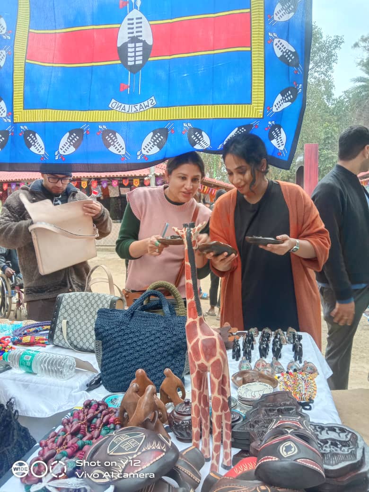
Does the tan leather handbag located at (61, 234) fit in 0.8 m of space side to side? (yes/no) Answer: Yes
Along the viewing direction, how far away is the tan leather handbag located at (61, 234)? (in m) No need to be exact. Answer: 2.28 m
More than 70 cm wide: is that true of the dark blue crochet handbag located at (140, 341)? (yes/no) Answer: No
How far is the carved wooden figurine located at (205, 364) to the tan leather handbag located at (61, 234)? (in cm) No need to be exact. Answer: 126 cm
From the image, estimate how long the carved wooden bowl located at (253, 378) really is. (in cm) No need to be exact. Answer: 15 cm
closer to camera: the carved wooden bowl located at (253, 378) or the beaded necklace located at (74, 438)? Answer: The beaded necklace
